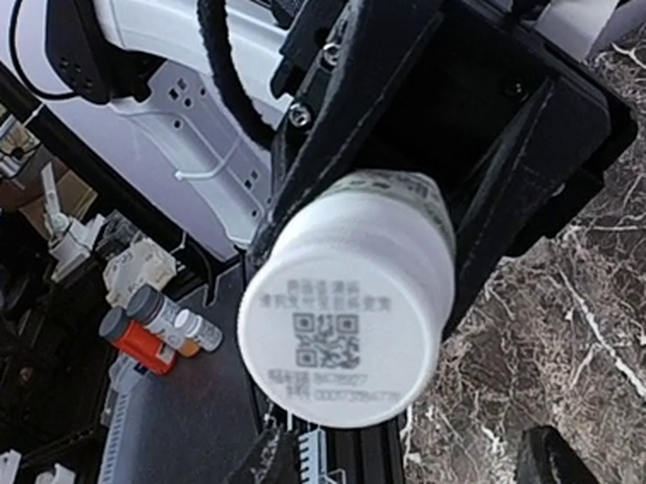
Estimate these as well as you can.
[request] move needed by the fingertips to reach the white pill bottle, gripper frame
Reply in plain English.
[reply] 0.7 cm to the left, 4.2 cm up and 0.8 cm back in the hand's frame.
